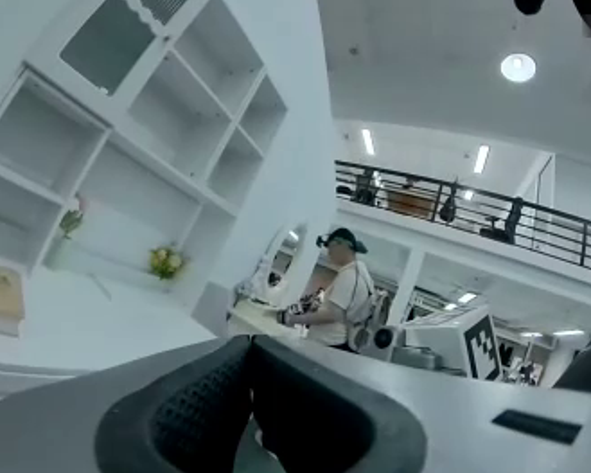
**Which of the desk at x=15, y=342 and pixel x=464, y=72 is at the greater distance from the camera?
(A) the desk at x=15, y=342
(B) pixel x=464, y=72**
(B)

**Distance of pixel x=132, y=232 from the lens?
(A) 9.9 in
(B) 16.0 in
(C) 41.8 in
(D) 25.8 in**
(C)

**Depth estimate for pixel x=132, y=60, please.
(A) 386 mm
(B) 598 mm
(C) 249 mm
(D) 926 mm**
(B)

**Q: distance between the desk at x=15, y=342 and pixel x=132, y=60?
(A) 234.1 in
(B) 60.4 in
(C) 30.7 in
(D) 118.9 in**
(C)

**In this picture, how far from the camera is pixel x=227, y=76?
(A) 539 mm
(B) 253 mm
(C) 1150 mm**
(C)

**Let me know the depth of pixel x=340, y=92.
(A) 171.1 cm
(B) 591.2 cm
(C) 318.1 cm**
(B)

